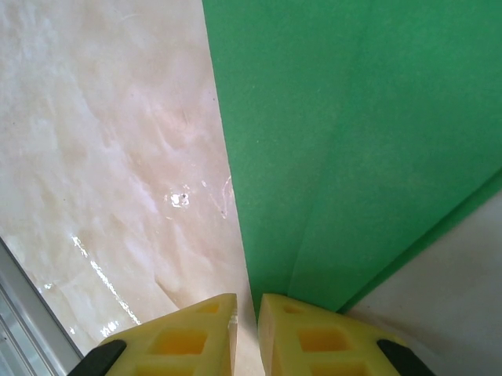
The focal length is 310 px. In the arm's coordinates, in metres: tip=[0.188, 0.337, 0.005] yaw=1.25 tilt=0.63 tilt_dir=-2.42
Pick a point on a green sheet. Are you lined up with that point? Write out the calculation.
Green sheet: at (361, 106)
Spot straight below the gripper: (253, 307)
Offset right in the image ≈ 0.029 m
Offset up in the image ≈ 0.057 m
Image right, in the arm's axes = (cos(yaw), sin(yaw)) = (cos(1.25), sin(1.25)) = (0.315, 0.949)
Image up, in the arm's axes = (-sin(yaw), cos(yaw)) = (-0.949, 0.315)
Move = offset right × image right + offset up × image up = 0.029 × (0.315, 0.949) + 0.057 × (-0.949, 0.315) = (-0.045, 0.045) m
Target = tip + move = (0.188, 0.337) + (-0.045, 0.045) = (0.143, 0.382) m
Distance to move = √((-0.045)² + 0.045²) = 0.064 m
Lined up (within 0.02 m)? 0.064 ≥ 0.02, so no
